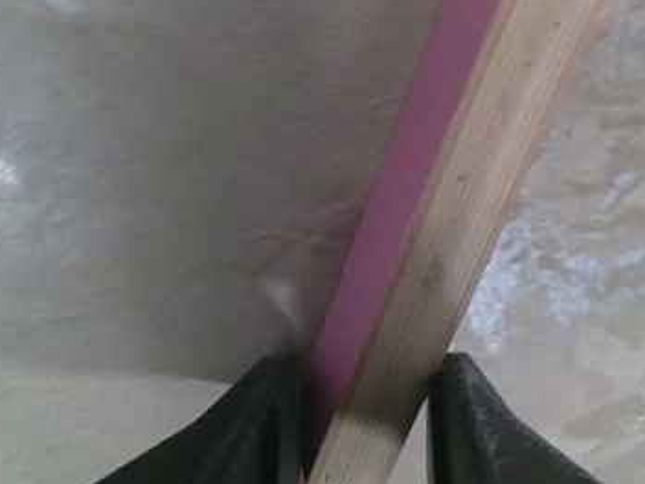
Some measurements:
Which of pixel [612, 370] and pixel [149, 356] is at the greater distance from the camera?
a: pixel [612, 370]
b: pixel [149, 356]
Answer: a: pixel [612, 370]
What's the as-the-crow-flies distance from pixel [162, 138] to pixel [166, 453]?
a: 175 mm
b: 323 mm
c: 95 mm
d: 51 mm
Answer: d: 51 mm
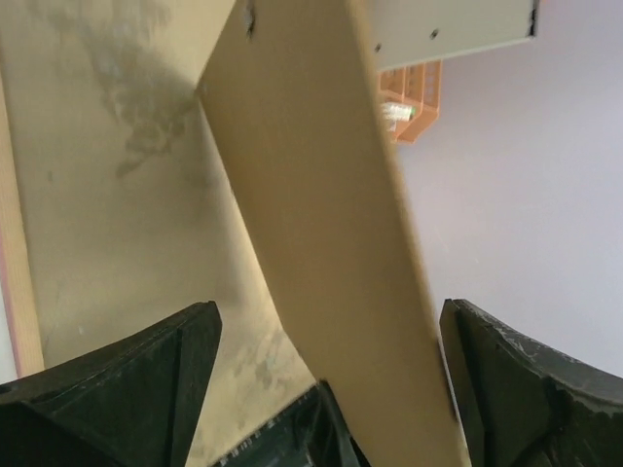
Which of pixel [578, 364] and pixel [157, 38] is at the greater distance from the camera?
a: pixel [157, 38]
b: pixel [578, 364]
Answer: a: pixel [157, 38]
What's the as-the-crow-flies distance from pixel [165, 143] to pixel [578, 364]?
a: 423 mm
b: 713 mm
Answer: a: 423 mm
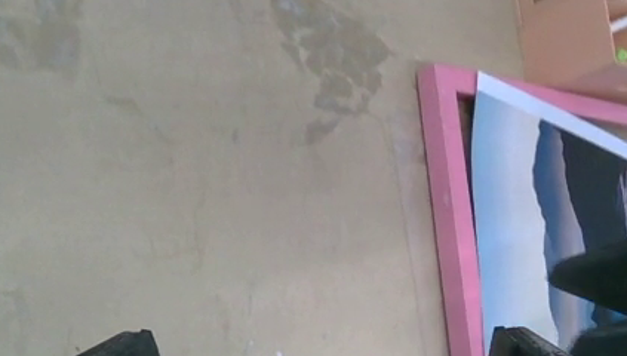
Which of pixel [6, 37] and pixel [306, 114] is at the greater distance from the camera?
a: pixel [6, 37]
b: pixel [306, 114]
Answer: b: pixel [306, 114]
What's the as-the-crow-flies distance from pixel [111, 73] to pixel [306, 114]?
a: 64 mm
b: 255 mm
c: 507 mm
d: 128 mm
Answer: d: 128 mm
